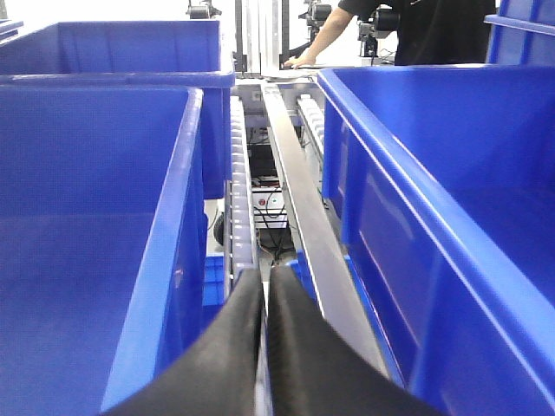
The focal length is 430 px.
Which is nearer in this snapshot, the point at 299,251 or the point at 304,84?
the point at 299,251

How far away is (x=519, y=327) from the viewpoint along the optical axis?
164 mm

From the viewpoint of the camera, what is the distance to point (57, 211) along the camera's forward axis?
0.507 m

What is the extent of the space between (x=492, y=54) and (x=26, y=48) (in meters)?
0.928

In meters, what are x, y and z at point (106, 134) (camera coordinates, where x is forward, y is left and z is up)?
(0.472, 0.175, 0.060)

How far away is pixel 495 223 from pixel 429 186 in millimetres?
316

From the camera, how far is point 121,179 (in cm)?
49.5

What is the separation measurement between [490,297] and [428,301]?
0.080 metres

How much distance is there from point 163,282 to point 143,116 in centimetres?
31.4

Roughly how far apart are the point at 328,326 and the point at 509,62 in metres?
1.014

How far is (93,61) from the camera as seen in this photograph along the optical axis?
0.885 metres

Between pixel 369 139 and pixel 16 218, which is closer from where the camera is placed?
pixel 369 139

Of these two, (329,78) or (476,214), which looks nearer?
(329,78)

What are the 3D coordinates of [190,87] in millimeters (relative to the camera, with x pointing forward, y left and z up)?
(461, 81, 110)

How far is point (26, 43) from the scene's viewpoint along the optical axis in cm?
71.6

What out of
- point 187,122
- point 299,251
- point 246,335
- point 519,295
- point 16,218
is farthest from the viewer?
point 16,218

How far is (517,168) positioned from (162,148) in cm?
46.5

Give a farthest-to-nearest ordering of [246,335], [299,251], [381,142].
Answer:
[299,251] → [381,142] → [246,335]

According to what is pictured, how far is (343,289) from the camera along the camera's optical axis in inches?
13.16

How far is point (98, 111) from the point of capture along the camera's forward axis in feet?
1.511

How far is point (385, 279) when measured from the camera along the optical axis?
1.176ft

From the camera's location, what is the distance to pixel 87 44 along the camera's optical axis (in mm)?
875

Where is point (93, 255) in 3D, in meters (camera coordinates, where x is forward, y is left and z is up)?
(0.450, 0.181, -0.069)
